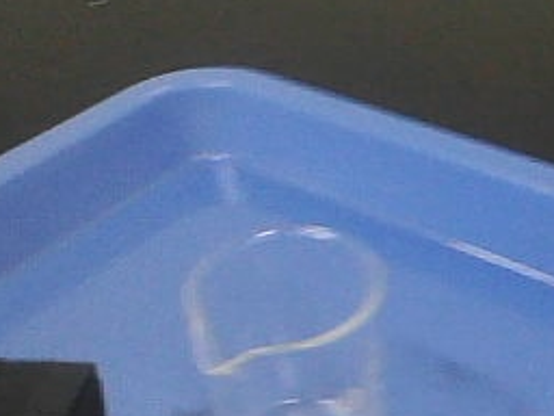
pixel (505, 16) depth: 0.522 m
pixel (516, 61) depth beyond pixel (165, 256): 0.100 m
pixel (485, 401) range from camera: 0.305 m
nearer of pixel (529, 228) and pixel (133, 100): pixel (529, 228)
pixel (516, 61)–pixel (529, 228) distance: 0.157 m
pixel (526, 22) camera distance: 0.513 m
